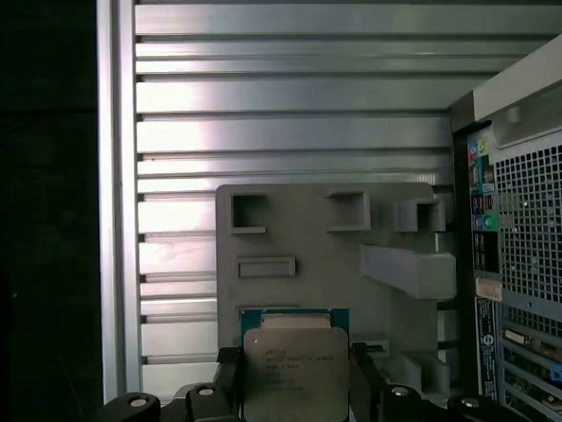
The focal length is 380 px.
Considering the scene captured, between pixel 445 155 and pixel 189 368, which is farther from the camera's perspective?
pixel 445 155

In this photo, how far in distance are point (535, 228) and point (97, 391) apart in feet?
4.25

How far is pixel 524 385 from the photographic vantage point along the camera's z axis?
1.069ft

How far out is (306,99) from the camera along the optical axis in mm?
383

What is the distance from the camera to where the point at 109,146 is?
0.37 meters

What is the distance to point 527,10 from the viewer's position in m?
0.41

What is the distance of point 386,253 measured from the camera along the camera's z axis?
0.30 meters

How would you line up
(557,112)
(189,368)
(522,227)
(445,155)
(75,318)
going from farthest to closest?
(75,318), (445,155), (189,368), (522,227), (557,112)

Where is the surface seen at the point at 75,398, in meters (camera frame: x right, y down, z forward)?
(-0.655, 0.598, 1.162)

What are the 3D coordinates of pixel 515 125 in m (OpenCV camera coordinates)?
(0.190, -0.070, 0.307)

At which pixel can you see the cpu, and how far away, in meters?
[294,362], 0.149 meters

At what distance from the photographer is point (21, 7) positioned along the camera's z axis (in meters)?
1.19

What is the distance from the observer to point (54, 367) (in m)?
1.16

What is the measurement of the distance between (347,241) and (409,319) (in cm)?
9.9

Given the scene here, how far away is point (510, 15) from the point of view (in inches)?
15.87

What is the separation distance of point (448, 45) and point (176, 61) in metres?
0.28

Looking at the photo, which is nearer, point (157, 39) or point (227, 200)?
point (227, 200)

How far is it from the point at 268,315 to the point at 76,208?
120.9 cm
